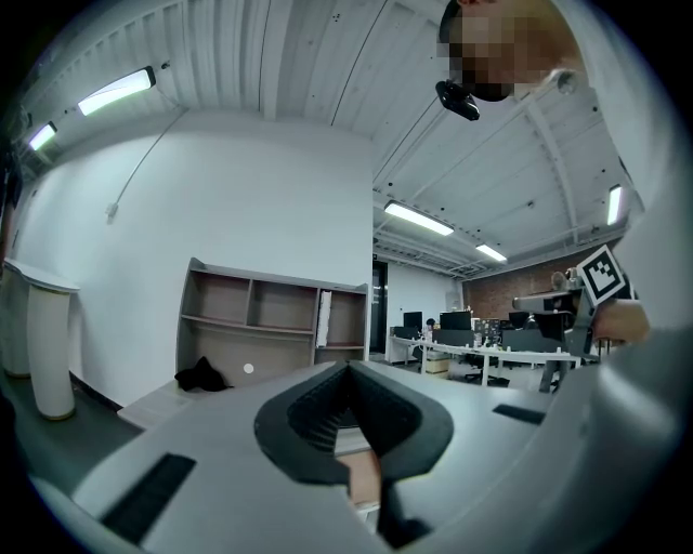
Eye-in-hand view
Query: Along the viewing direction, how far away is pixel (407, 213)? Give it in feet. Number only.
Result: 6.6
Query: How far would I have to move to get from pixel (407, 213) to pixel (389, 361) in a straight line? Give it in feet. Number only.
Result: 12.7
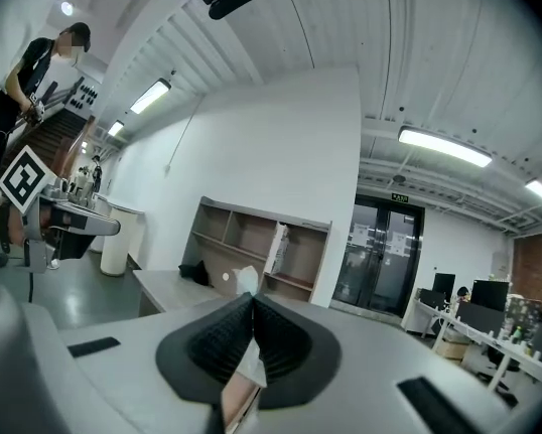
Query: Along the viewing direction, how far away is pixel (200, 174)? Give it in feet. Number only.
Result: 4.5
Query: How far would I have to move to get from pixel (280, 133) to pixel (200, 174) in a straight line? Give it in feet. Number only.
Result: 2.7
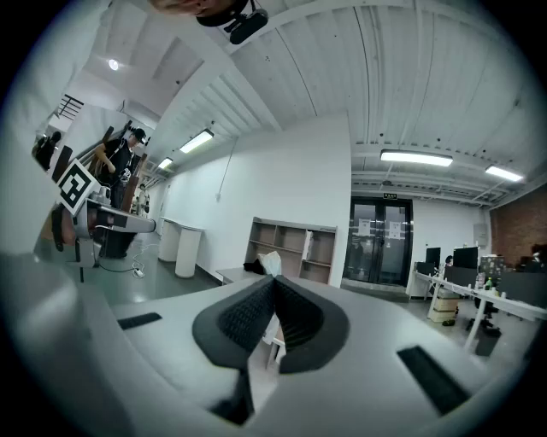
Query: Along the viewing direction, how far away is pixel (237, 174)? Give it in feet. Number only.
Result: 6.9
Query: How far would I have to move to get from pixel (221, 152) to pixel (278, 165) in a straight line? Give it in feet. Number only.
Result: 5.5
